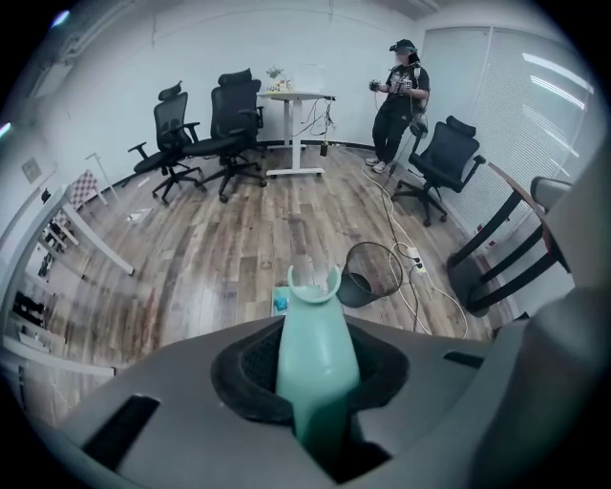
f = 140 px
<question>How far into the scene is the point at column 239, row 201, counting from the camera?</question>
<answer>About 112.5 centimetres from the camera.</answer>
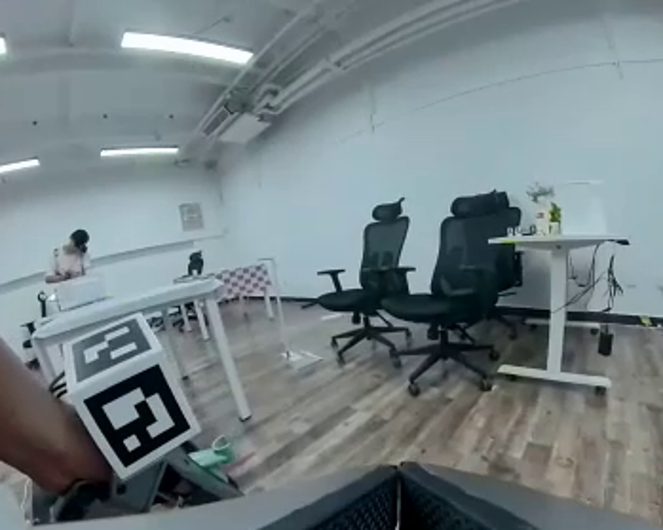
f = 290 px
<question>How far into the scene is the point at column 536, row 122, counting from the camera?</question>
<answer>About 195.3 centimetres from the camera.</answer>
